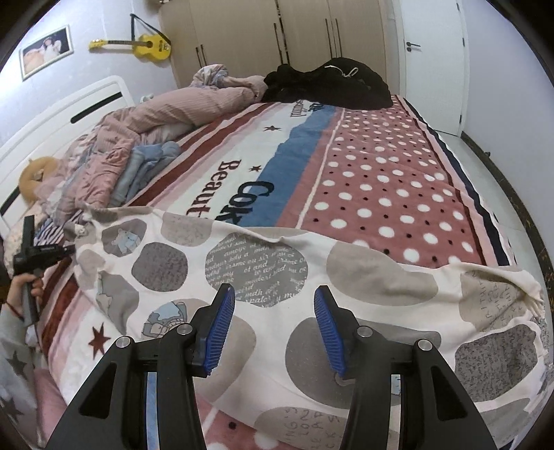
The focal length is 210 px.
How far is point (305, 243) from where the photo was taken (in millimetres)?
221

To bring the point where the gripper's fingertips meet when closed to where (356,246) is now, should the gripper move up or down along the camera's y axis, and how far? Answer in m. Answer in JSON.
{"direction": "up", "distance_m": 0.026}

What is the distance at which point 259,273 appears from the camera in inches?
8.37

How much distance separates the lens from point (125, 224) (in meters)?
0.341

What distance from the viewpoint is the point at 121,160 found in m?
0.387

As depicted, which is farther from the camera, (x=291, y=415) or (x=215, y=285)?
(x=215, y=285)

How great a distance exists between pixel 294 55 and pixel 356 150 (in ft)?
5.281

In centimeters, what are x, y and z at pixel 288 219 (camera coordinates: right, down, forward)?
(2.1, -2.1, 27.1)

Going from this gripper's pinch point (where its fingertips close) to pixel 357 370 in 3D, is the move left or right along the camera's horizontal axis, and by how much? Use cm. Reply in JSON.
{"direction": "right", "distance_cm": 2.8}

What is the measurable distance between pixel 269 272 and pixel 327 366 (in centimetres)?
10.8

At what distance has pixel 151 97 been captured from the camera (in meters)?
1.497

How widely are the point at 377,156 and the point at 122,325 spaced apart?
47.5cm

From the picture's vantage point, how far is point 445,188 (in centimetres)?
25.7

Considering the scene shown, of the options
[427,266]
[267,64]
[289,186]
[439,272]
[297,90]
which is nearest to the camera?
[439,272]

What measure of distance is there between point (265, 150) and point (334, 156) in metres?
0.157

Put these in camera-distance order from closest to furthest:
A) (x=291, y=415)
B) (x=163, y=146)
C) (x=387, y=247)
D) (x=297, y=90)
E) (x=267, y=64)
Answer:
(x=291, y=415), (x=387, y=247), (x=163, y=146), (x=297, y=90), (x=267, y=64)

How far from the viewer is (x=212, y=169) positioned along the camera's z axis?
1.409ft

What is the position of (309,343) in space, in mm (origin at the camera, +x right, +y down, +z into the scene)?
(27, 81, 144)

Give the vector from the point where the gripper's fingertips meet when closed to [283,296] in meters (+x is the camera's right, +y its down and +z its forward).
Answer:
(0.009, 0.019, 0.060)

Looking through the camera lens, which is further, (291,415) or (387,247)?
(387,247)

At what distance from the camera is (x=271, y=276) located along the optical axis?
0.206 m

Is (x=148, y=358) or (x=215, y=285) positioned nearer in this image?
(x=148, y=358)

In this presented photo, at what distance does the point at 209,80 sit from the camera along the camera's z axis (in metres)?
0.883

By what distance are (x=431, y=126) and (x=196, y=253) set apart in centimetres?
270.9

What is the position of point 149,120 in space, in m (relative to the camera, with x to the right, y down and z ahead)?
(-0.473, -0.443, 0.635)

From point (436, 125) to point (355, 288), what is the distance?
265.9 centimetres

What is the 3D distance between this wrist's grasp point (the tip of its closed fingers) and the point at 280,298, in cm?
6.2
